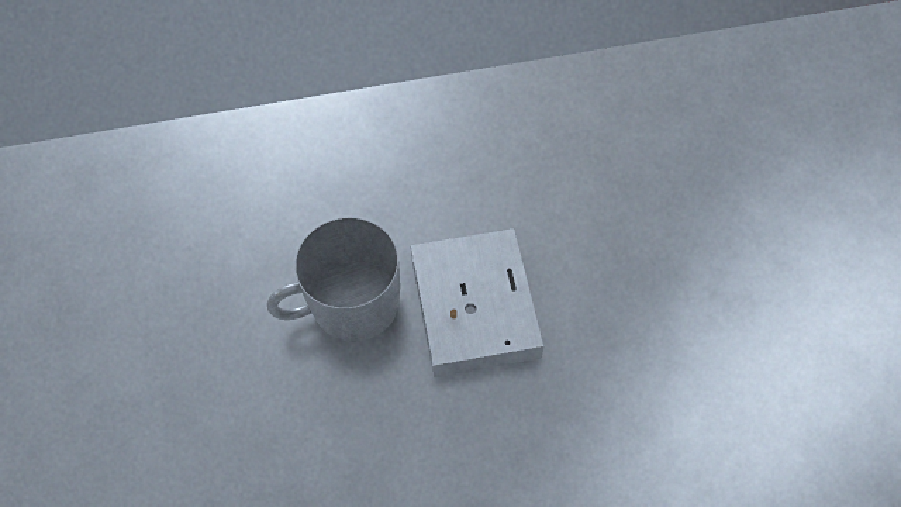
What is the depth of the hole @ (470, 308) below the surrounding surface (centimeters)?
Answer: 0.7
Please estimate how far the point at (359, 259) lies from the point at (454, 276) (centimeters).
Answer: 9.8
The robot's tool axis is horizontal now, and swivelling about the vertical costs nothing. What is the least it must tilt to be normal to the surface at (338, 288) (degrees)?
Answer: 90
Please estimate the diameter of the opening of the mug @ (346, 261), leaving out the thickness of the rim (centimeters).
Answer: 8.9
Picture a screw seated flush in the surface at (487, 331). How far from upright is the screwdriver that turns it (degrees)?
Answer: 0
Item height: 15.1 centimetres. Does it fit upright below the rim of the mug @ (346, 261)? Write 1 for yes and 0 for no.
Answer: 0
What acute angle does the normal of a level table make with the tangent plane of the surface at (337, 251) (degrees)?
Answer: 4
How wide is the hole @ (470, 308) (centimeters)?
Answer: 1.1
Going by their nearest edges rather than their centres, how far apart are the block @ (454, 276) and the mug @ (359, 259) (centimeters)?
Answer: 1.6
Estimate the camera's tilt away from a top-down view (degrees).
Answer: 28
